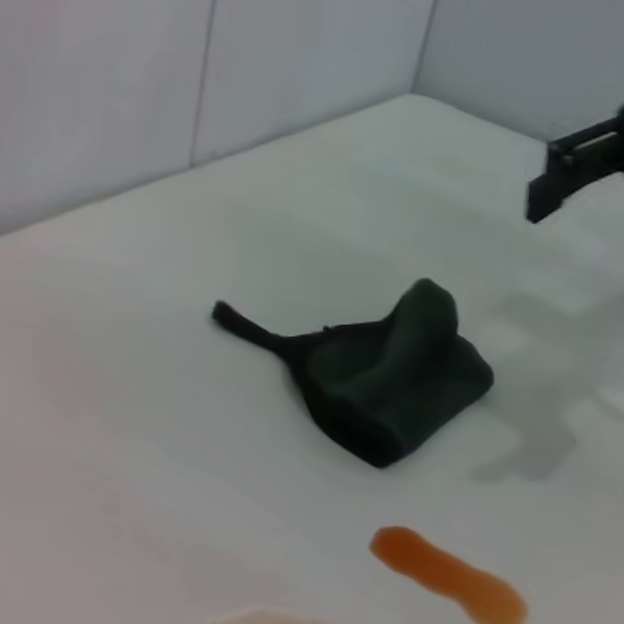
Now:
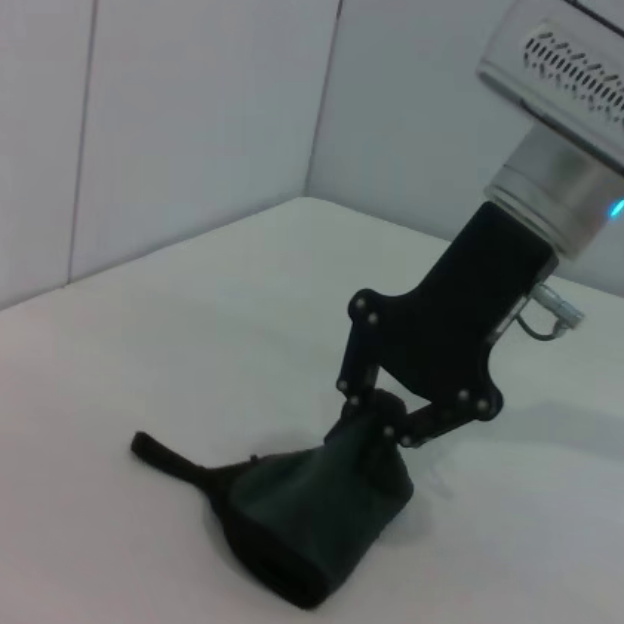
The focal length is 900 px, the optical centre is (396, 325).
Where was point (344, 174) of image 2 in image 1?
[452, 72]
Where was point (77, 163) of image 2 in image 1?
[202, 51]
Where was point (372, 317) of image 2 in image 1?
moved
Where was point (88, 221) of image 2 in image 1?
[209, 109]
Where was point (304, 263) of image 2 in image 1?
[410, 161]
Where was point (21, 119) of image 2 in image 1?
[154, 4]
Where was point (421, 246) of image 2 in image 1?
[526, 150]
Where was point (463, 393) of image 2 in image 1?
moved
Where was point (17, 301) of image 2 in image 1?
[143, 183]
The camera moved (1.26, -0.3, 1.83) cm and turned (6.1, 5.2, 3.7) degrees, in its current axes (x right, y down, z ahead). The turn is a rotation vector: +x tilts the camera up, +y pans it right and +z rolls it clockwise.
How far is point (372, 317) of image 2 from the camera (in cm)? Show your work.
Match in image 1: it moved, so can't triangulate
Depth ≈ 43.5 cm
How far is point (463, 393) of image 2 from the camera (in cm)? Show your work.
Match in image 1: it moved, so can't triangulate
Depth ≈ 42.2 cm
